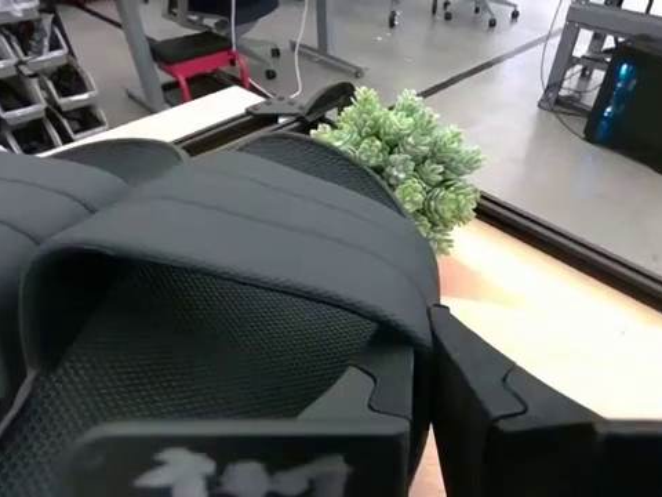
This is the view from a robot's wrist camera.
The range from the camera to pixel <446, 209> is 287 mm.
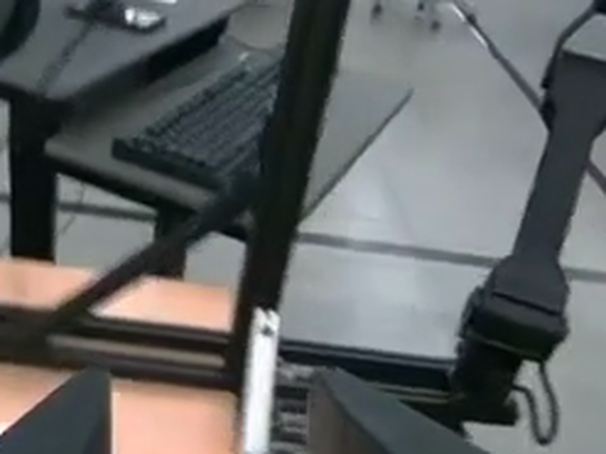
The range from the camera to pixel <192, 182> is 979 mm.
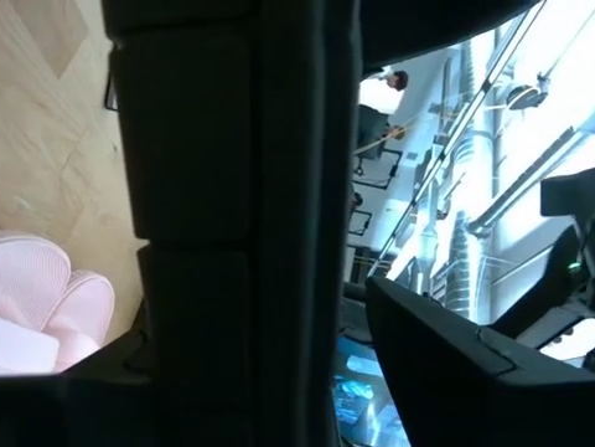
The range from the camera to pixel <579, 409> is 47 mm.
